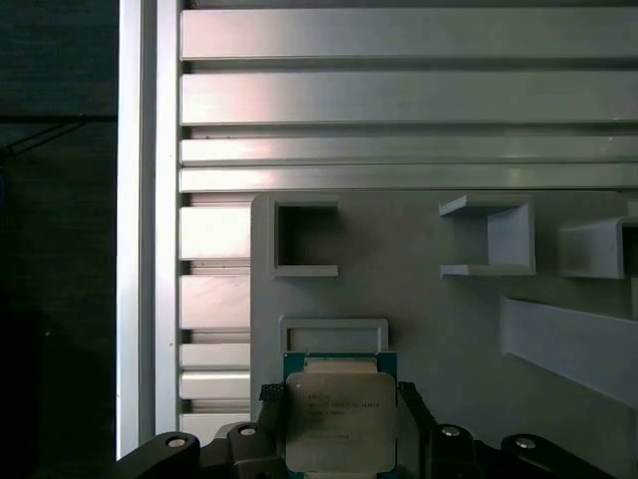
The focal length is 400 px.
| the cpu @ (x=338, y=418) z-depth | 15.0 centimeters |
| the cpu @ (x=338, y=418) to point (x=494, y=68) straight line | 21.8 centimeters |
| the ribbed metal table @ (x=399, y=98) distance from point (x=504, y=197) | 8.9 centimeters |
